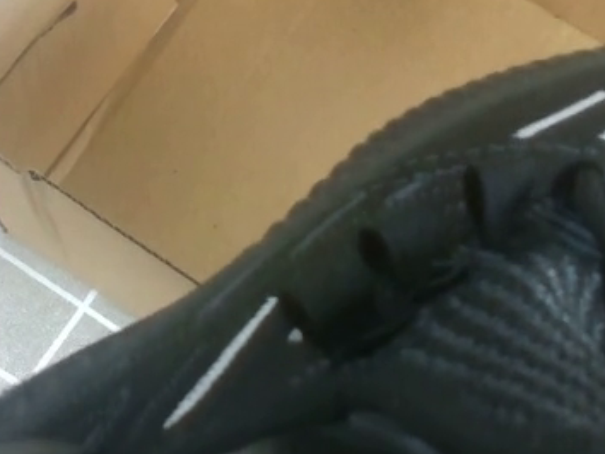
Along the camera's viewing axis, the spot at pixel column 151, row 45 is 420 mm out.
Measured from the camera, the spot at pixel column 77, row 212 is 285 mm away.
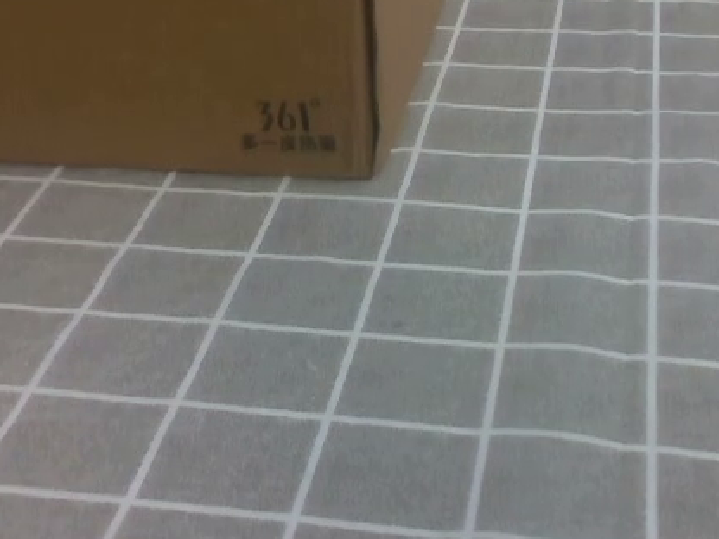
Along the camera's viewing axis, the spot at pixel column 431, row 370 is 328 mm out.
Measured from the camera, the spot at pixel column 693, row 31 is 506 mm away.
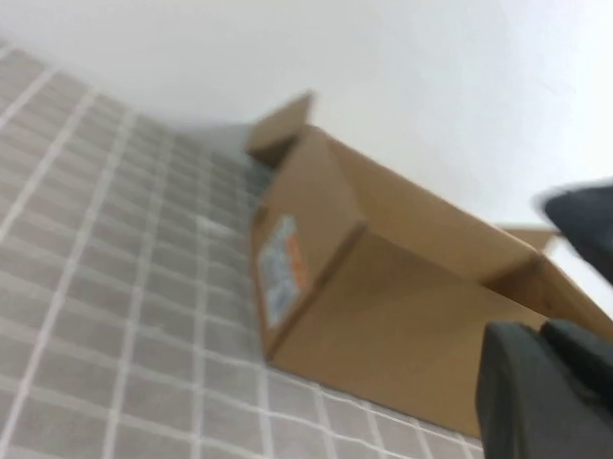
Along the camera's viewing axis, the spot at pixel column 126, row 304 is 416 mm out.
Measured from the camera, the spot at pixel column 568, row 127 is 826 mm away.
